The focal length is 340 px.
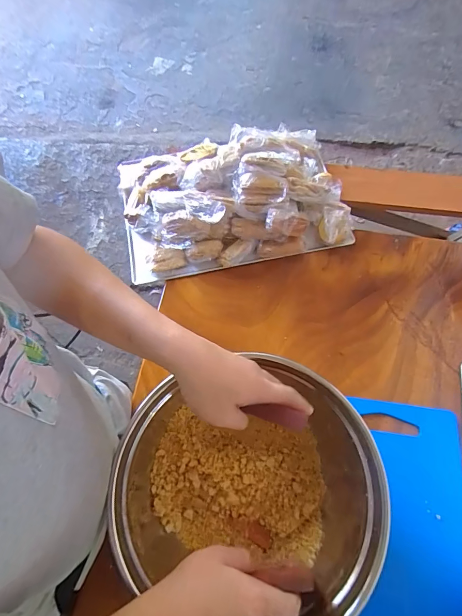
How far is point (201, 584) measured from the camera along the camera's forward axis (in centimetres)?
28.9

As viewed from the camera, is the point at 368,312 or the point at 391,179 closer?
the point at 368,312

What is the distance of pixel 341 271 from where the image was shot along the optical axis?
679mm

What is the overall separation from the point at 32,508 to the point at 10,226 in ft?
0.796

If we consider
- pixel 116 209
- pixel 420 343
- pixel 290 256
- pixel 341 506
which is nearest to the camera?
pixel 341 506

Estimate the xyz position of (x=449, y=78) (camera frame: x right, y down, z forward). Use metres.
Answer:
(1.293, -1.351, 2.076)

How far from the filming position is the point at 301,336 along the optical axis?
2.064 ft

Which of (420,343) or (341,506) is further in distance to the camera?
(420,343)

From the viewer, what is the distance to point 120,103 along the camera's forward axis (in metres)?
2.135

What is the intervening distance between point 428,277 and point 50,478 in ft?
2.245

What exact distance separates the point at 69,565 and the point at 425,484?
496 mm

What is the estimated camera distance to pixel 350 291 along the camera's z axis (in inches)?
26.13

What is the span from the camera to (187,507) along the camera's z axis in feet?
1.583

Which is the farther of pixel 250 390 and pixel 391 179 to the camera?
pixel 391 179

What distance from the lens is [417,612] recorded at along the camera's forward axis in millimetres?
454

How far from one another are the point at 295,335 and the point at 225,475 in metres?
0.270

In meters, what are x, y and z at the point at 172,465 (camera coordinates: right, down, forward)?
(-0.082, 0.225, 0.482)

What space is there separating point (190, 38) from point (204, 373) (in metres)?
2.760

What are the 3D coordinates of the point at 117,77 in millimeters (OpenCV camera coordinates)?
(-699, -1421, 2176)

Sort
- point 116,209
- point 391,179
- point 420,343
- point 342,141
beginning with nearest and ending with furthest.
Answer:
point 420,343, point 391,179, point 116,209, point 342,141

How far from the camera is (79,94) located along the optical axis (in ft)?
7.173

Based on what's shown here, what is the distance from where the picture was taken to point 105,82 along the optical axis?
2.205 metres

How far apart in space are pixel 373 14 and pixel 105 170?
6.065ft
